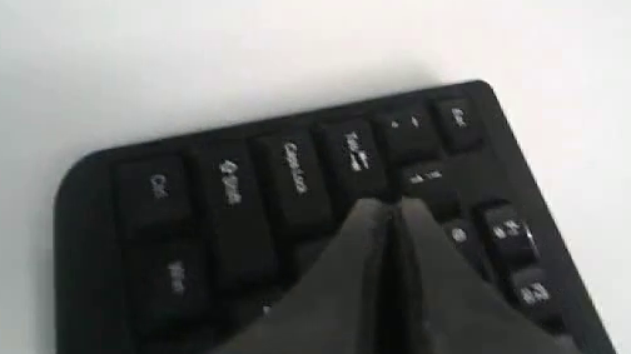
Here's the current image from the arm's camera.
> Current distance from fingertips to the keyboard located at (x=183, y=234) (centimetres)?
Around 7.1 centimetres
